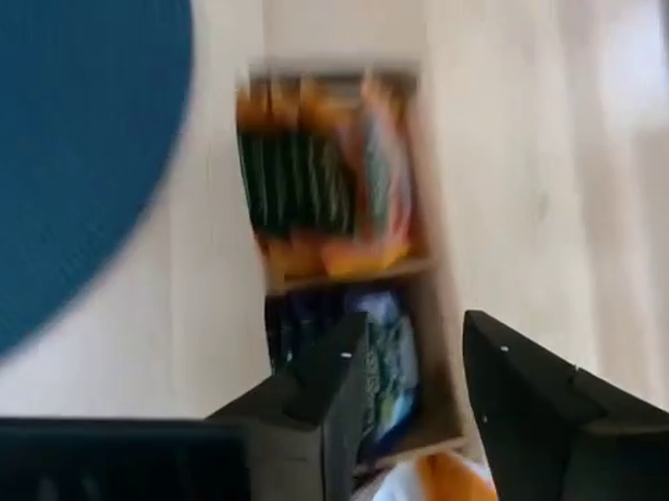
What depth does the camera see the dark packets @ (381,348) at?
About 17.8 cm
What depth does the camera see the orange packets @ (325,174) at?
About 16.3 cm
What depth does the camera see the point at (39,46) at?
About 21.7 cm
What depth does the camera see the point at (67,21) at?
About 22.1 cm
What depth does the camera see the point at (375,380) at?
About 17.4 cm
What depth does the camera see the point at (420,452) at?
About 17.6 cm
